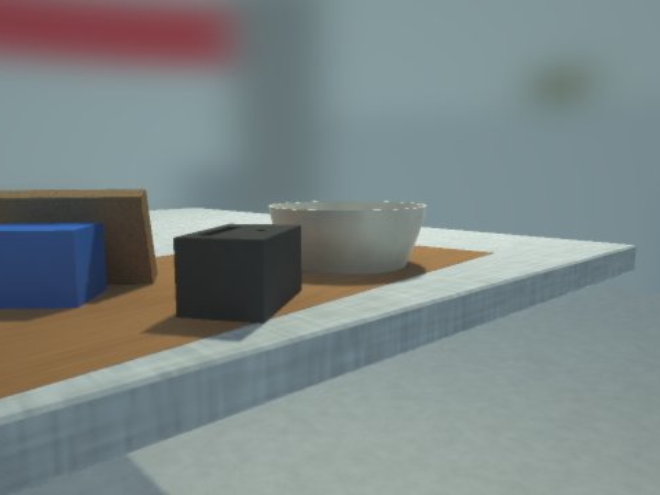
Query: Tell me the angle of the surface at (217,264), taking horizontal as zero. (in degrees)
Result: 90
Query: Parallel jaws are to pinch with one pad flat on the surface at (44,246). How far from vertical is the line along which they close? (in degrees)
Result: 90
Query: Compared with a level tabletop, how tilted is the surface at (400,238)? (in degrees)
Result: 72
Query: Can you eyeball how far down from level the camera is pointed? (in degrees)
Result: 8
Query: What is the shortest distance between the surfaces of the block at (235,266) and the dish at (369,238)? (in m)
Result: 0.051
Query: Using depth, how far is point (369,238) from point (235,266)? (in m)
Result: 0.155
